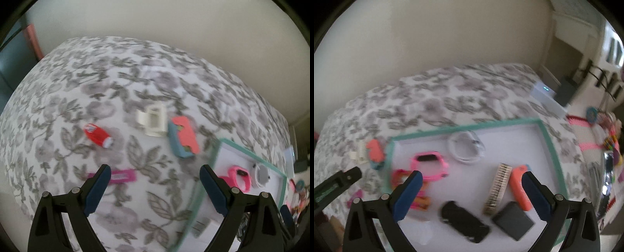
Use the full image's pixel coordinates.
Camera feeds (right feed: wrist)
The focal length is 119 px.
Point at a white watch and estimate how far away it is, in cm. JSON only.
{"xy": [466, 149], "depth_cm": 20.7}
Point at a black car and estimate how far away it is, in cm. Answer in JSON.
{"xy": [465, 220], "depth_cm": 12.2}
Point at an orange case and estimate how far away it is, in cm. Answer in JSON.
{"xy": [518, 190], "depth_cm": 14.9}
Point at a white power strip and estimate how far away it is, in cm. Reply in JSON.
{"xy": [548, 97], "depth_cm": 24.1}
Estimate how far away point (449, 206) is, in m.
0.140
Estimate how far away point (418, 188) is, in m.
0.093
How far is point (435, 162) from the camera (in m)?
0.195
